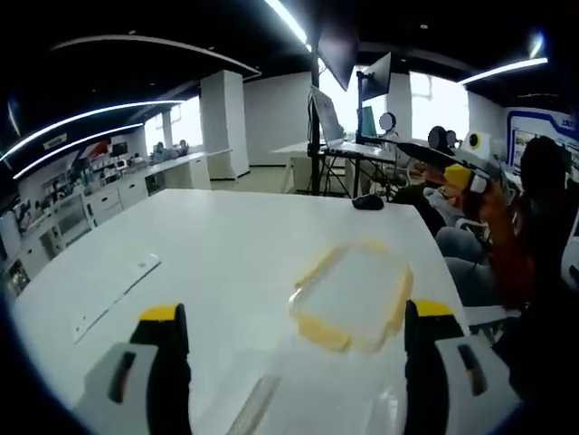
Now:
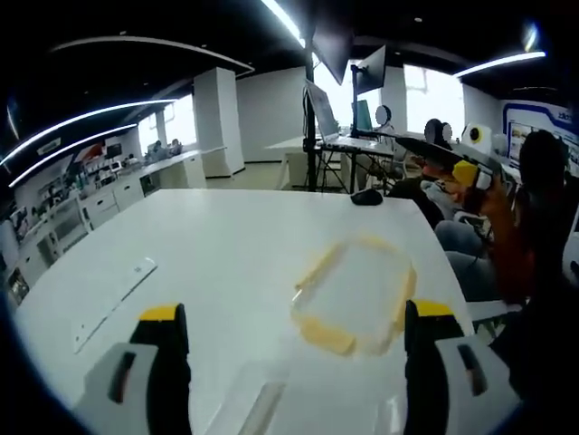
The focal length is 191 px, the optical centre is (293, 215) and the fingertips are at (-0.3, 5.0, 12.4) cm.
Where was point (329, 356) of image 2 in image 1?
[325, 352]
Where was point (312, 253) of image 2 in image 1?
[312, 255]
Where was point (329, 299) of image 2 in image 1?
[327, 298]
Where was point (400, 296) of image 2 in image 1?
[397, 298]
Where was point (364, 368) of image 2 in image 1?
[358, 365]
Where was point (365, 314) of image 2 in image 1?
[361, 313]
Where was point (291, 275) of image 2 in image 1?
[291, 275]
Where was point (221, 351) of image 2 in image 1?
[219, 345]
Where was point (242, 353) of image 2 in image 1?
[240, 348]
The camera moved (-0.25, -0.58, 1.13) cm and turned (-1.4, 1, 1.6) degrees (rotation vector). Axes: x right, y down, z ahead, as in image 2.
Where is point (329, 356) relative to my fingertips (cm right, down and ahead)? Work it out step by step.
Match in image 1: (325, 352)
Lens distortion: too large to triangulate
Estimated depth ≈ 16.9 cm
Right of the camera ≈ 4.1 cm
Down from the camera ≈ 15.8 cm
Offset = (right, down, depth) − fingertips = (4.1, 15.8, 16.9) − (-0.3, 5.0, 12.4) = (4.4, 10.8, 4.5) cm
Between the fingers? no
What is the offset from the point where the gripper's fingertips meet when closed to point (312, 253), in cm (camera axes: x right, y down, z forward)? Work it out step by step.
Match in image 1: (312, 255)
Lens distortion: small
Corrected for the turn = (312, 255) rotated by (1.4, -1, -1.6) degrees = (310, 250)
Disparity in y = 250 − 253 = -3 px, too small to triangulate
Estimated depth ≈ 34.5 cm
Right of the camera = (x − centre x) × depth / focal length = (312 − 293) × 34.5 / 191 = 3.4 cm
Down from the camera = (y − centre y) × depth / focal length = (253 − 215) × 34.5 / 191 = 6.9 cm
Offset = (right, down, depth) − fingertips = (3.4, 6.9, 34.5) − (-0.3, 5.0, 12.4) = (3.7, 1.9, 22.1) cm
Between the fingers? no
